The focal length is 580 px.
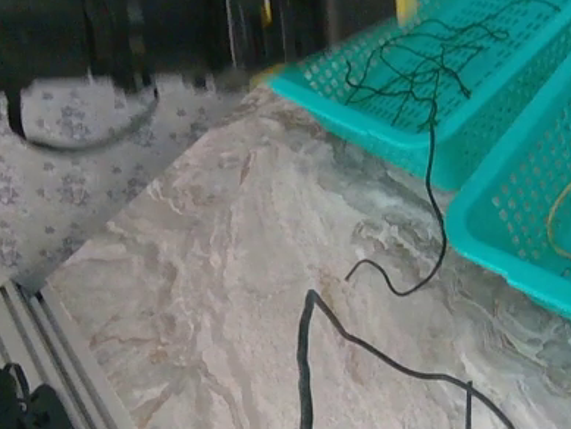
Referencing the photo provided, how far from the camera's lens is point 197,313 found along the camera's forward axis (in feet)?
1.83

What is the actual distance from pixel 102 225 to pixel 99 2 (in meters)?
0.58

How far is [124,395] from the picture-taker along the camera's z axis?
53.2 centimetres

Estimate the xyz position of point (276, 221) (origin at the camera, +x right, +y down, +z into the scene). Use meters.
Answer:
(-0.009, 0.007, 0.591)

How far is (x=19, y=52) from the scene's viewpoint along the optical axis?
244mm

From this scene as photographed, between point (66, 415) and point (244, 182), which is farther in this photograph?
point (244, 182)

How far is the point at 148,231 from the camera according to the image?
67.5 cm

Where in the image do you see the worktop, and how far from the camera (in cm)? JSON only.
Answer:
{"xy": [194, 278], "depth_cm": 59.1}

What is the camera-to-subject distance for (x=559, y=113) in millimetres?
400

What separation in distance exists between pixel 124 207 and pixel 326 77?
11.77 inches

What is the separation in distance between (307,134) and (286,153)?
33 mm

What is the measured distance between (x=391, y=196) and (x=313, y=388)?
198 mm

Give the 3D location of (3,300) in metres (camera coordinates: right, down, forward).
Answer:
(-0.354, 0.108, 0.718)

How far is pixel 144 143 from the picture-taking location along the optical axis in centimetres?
77.8

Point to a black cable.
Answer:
(304, 379)

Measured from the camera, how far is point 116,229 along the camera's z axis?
2.318 ft

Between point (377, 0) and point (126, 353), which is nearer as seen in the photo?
point (377, 0)

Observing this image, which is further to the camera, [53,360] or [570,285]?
[53,360]

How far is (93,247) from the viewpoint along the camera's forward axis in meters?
0.70
